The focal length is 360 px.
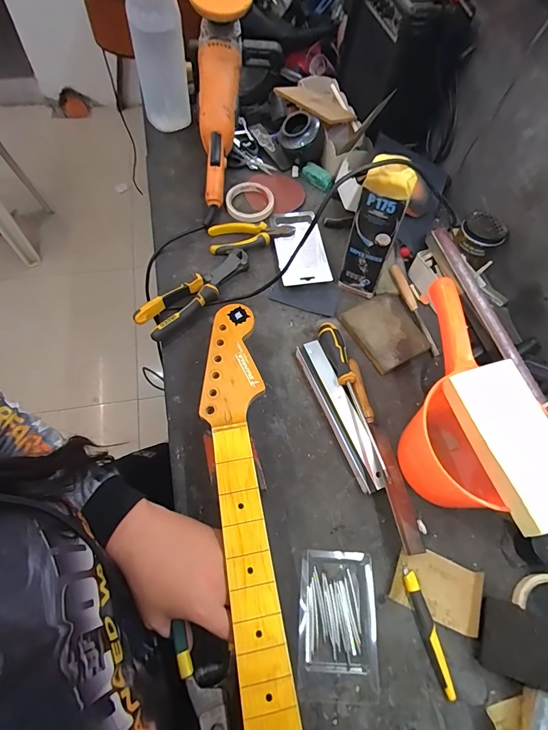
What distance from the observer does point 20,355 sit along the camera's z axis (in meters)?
1.464

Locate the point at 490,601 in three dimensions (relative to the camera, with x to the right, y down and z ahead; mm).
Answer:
(256, 279, 430)

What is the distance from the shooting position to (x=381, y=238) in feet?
1.695

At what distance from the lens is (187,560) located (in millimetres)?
372

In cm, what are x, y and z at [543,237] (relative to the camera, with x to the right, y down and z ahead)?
(40.4, -19.2, 54.7)

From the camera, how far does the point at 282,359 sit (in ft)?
1.875

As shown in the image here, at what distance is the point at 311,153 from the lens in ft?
2.444

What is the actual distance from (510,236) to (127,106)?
2.379m

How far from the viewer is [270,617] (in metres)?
0.357

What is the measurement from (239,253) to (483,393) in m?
0.430

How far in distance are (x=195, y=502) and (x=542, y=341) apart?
0.571 metres

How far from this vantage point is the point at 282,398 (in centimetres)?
53.8

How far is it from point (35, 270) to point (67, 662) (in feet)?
5.565

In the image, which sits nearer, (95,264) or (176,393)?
(176,393)

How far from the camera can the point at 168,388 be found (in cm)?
53.4

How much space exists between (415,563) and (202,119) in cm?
83.4

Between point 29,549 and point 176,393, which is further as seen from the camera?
point 176,393

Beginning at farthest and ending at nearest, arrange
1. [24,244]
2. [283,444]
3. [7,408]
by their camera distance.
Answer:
[24,244] > [283,444] > [7,408]

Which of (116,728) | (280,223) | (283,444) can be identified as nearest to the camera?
(116,728)

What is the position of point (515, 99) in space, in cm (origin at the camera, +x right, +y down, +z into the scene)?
(36.8, -40.4, 55.4)

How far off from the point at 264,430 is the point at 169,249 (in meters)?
0.371

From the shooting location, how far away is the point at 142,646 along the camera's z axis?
35.8 centimetres
